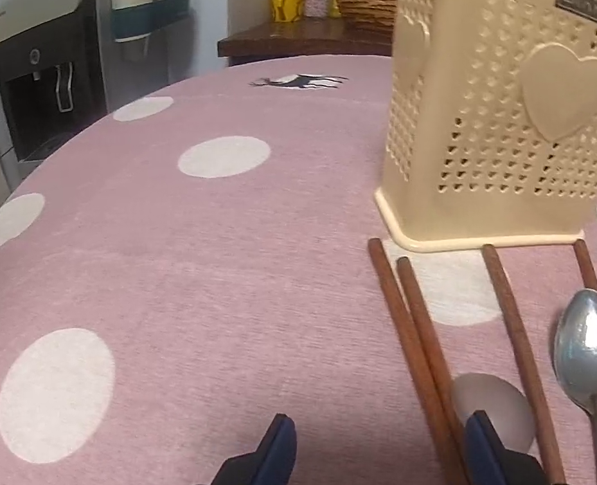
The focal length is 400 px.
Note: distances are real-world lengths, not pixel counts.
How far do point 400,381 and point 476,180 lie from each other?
0.10m

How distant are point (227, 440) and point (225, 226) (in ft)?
0.41

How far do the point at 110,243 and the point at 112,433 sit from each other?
0.400 ft

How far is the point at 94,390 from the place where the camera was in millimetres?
143

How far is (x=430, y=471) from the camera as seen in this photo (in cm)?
11.1

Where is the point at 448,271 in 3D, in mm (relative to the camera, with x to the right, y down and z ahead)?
(75, 13, 187)

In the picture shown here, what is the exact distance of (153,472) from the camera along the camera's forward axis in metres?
0.12

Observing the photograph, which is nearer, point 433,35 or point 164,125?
point 433,35

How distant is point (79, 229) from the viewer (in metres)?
0.23

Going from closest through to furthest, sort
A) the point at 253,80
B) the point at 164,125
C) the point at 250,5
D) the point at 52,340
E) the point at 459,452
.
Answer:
the point at 459,452 → the point at 52,340 → the point at 164,125 → the point at 253,80 → the point at 250,5

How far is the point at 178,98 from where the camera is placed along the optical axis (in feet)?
1.39

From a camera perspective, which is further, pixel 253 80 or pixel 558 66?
pixel 253 80

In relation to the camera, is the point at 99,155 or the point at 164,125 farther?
the point at 164,125

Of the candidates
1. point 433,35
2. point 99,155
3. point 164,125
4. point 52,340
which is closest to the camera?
point 433,35

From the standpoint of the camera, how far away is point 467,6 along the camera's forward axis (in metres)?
0.12

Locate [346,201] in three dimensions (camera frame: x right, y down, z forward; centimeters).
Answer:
(2.8, -2.5, 23.7)

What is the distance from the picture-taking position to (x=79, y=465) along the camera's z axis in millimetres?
118

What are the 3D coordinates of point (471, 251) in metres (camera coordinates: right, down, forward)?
(0.092, 0.003, 0.198)

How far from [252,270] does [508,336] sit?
125mm

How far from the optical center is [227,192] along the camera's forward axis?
9.90 inches

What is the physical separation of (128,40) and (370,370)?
753 millimetres

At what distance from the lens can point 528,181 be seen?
17.5 centimetres
